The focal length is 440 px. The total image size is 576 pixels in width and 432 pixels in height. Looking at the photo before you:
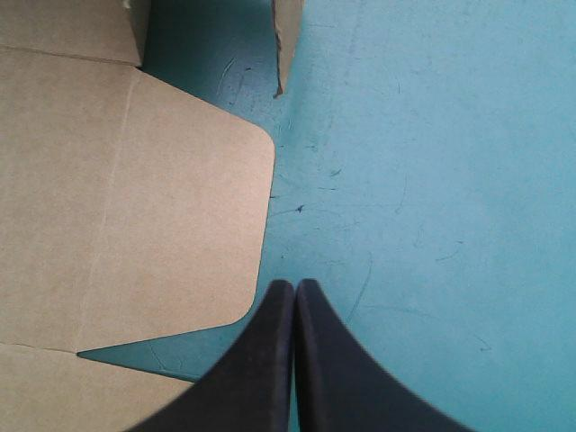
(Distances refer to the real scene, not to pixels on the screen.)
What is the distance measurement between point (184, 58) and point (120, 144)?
0.234 ft

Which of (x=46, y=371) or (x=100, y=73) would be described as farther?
(x=100, y=73)

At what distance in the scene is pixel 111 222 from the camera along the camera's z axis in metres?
0.273

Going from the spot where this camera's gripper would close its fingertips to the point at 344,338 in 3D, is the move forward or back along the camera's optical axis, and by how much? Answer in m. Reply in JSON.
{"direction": "back", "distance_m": 0.034}

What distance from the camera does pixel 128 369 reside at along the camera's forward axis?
0.259 m

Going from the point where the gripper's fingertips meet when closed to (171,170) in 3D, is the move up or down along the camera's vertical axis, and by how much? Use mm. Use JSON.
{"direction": "up", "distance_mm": 48}

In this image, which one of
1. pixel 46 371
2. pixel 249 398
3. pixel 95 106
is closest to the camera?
pixel 249 398

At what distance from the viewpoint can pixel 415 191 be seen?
0.286m

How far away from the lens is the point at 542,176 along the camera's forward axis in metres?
0.290

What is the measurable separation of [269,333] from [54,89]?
26.6cm

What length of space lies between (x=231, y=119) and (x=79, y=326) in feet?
0.508

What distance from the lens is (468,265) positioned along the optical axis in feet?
0.911

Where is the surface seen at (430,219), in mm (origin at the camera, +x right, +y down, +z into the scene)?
(91, 15, 282)

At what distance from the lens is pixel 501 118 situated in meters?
0.297

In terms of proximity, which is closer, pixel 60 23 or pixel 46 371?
pixel 46 371

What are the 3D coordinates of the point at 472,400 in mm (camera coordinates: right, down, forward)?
(109, 120, 263)

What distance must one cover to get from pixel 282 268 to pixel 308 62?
0.455ft

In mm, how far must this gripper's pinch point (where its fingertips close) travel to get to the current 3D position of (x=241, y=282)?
152

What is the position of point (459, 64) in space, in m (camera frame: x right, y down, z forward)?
(0.117, -0.089, 0.304)

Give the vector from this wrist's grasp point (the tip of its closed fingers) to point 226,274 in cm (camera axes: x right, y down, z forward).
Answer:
(-3.8, 1.6, 14.8)

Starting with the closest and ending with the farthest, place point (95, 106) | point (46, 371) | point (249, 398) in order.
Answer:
point (249, 398)
point (46, 371)
point (95, 106)

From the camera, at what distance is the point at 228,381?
0.073 m

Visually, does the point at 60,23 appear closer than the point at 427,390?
No

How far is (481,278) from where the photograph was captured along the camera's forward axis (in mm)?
276

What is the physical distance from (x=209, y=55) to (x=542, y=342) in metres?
0.277

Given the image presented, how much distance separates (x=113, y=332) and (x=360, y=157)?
18.4 cm

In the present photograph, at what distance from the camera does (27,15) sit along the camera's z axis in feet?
0.976
